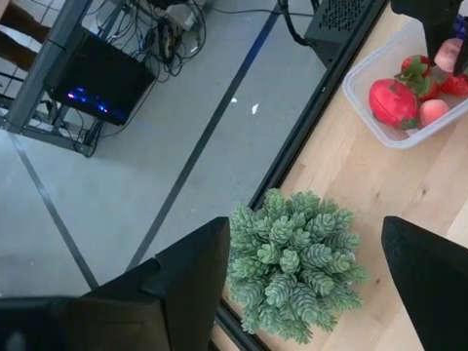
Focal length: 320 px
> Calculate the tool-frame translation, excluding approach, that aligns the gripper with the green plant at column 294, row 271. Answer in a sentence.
Aligning the claw with the green plant at column 294, row 271 in gripper coordinates takes 0.3 cm to the right and 11.3 cm down.
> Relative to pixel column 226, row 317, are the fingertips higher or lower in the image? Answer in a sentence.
The fingertips are higher in the image.
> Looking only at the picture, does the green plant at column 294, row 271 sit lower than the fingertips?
Yes.
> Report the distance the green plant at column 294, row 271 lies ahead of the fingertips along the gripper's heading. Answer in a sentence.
The axial distance from the jaws to the green plant at column 294, row 271 is 13.3 cm.
